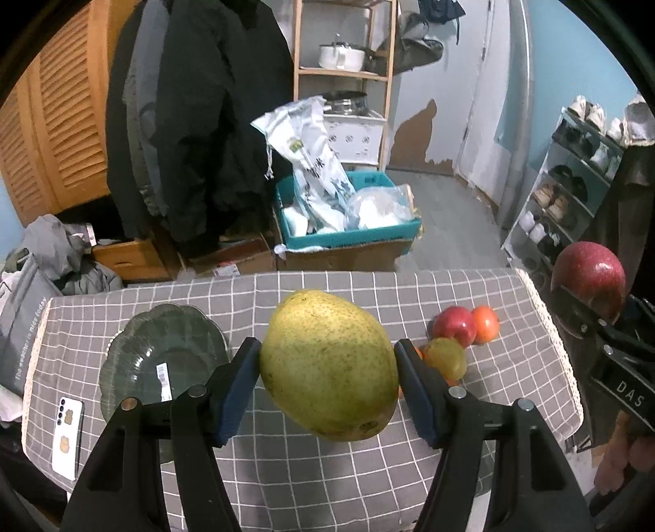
How far away does the spot at x=206, y=436 sit from the point where this was shot (centimeters)? Answer in JSON. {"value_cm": 5.5}
the spot at x=421, y=322 vs the spot at x=317, y=129, which is further away
Answer in JSON. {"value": "spot at x=317, y=129"}
Which one is deeper in the image, the spot at x=398, y=81 or the spot at x=159, y=127? Answer in JSON. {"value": "spot at x=398, y=81"}
